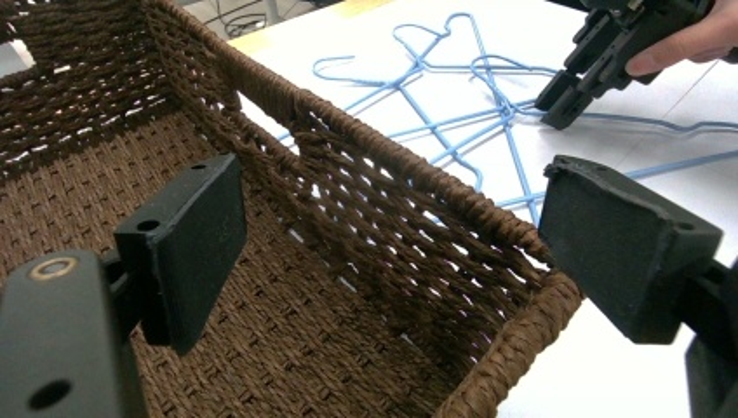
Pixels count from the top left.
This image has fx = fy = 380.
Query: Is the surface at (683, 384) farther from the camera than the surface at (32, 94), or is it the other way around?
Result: The surface at (32, 94)
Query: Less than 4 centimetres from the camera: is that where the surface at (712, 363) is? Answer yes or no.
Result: No
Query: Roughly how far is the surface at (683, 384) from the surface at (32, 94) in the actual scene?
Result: Roughly 48.1 centimetres
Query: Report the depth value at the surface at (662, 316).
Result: Roughly 7.0 centimetres
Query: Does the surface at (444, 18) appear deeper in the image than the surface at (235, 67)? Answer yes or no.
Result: Yes
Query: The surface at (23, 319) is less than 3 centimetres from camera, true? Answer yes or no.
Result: No
